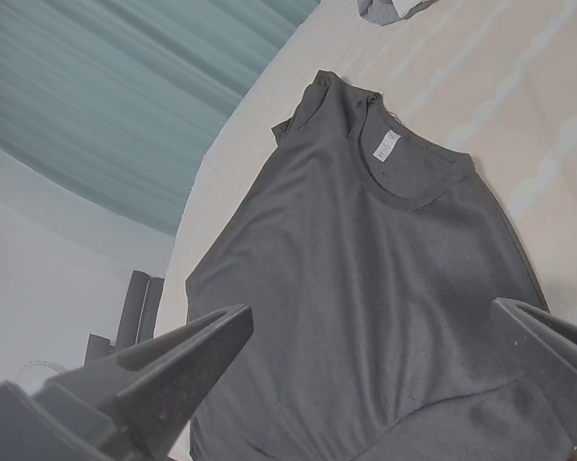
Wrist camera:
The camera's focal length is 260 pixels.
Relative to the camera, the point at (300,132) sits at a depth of 0.391 m.
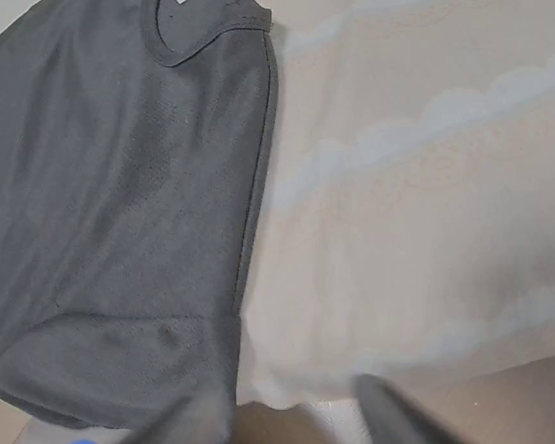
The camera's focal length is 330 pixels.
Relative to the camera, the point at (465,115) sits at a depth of 0.108 m.
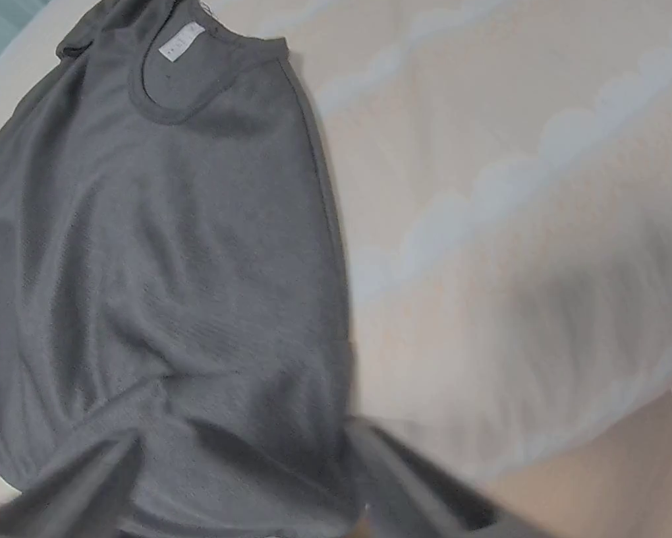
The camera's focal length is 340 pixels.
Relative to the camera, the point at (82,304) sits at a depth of 0.127 m.
